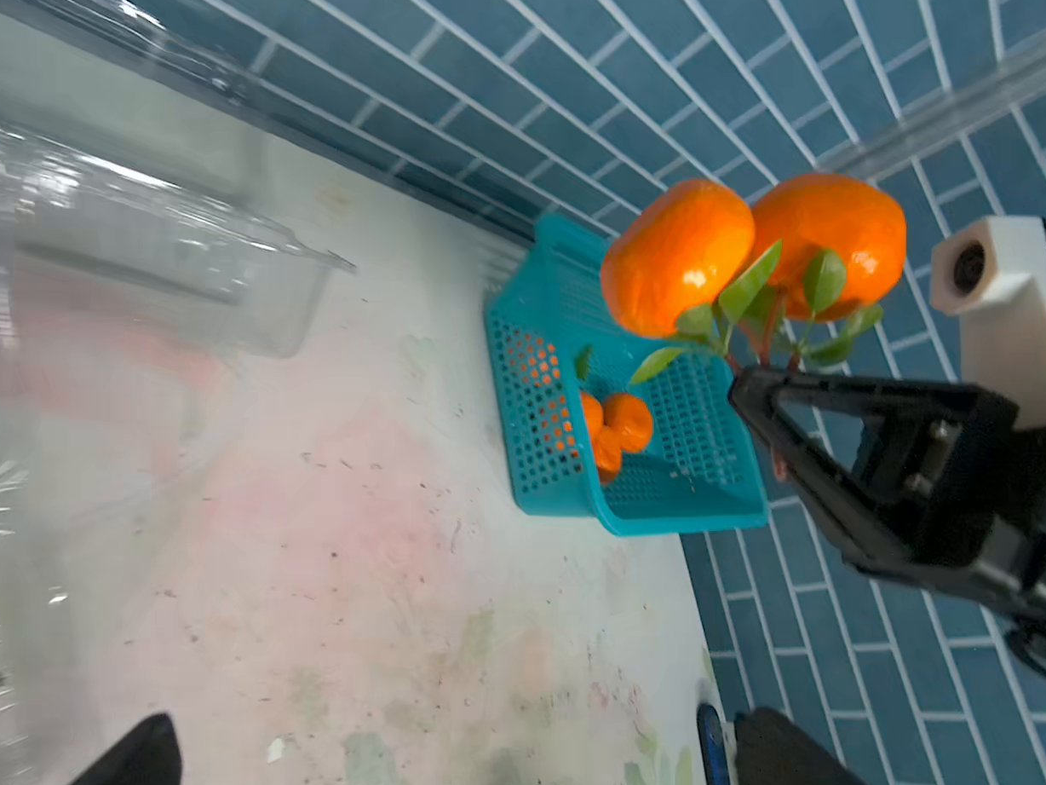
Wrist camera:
(1) I'm about to grab the orange at pixel column 679, row 253. How wide is it? Roughly is fine.
Solution: Approx. 0.04m
(2) The orange at pixel column 679, row 253 — depth? Roughly is fine.
Solution: Approx. 0.23m
